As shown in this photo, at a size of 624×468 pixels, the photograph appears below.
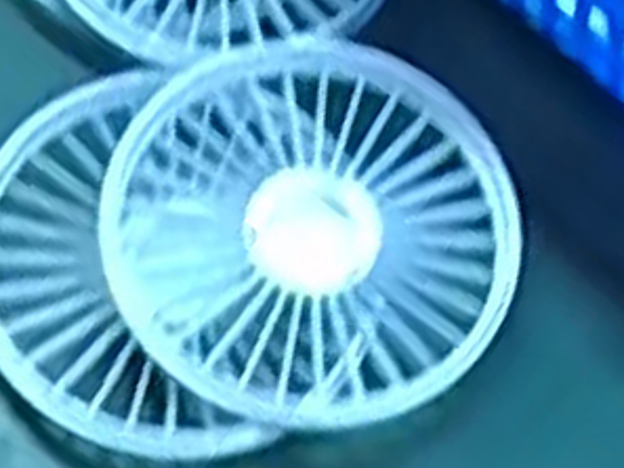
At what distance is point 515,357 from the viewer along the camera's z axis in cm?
36.4

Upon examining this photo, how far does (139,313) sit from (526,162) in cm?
10.8

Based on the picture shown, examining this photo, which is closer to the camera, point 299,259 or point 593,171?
point 299,259

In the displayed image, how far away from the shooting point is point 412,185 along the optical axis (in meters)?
0.366

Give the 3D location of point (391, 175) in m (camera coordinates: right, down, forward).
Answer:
(0.018, -0.013, 0.366)

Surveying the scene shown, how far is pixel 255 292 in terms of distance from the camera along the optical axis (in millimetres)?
350

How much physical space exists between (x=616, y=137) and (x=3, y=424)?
16.5cm

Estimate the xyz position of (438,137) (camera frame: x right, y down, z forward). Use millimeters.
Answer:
(29, -22, 372)

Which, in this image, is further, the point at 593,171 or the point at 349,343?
the point at 593,171

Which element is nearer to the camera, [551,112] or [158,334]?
[158,334]

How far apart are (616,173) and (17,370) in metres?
0.154

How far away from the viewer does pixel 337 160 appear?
365 mm

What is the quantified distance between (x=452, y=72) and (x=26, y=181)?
110 millimetres

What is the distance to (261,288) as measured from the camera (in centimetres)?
35.1

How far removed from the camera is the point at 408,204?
1.195ft

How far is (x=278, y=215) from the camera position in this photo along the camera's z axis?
1.170 ft

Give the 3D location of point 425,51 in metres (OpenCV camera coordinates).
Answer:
(0.029, -0.046, 0.408)

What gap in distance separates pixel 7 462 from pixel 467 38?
0.500 feet

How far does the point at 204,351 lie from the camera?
0.347 m

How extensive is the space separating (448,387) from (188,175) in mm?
78

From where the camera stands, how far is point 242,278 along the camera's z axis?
35.1 centimetres
